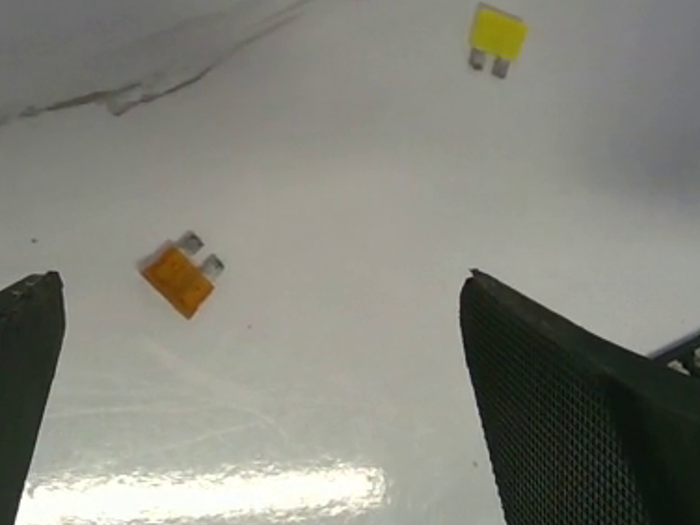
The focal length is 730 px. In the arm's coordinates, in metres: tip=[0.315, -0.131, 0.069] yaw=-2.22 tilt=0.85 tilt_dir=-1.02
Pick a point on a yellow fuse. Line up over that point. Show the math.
Yellow fuse: pixel (498, 32)
Going straight down, the gripper lands at: (155, 238)
Gap right in the image ≈ 0.115 m
Gap up in the image ≈ 0.061 m
Image right, in the arm's axes = (cos(yaw), sin(yaw)) = (cos(-2.22), sin(-2.22)) = (-0.605, -0.797)
Image up, in the arm's axes = (-sin(yaw), cos(yaw)) = (0.797, -0.605)
Move = gap right × image right + gap up × image up = 0.115 × (-0.605, -0.797) + 0.061 × (0.797, -0.605) = (-0.021, -0.129) m
Goal = tip + move = (0.315, -0.131) + (-0.021, -0.129) = (0.294, -0.260) m
Length of the move = √((-0.021)² + (-0.129)²) = 0.131 m
Lined up before moving (within 0.02 m)? 0.131 ≥ 0.02, so no
